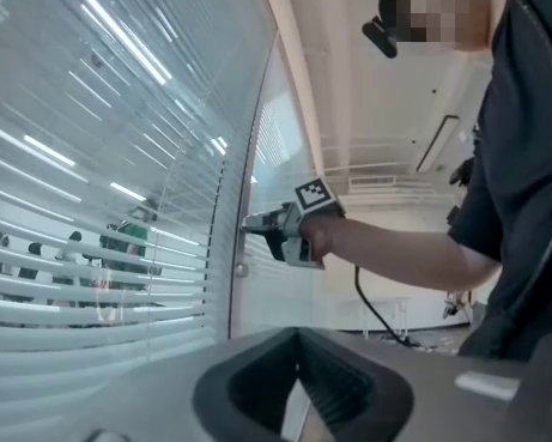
how much farther the spot at pixel (271, 238) is than the spot at pixel (126, 207)	0.16 meters
distance from camera to the spot at pixel (314, 250)	0.29 meters
lens-to-spot at pixel (299, 116) distance	1.36 meters
distance camera to the spot at pixel (414, 224)	3.11 meters
est. distance the spot at pixel (420, 206) to the spot at pixel (126, 207)	4.42 meters
depth at the spot at pixel (420, 206)	3.19 meters
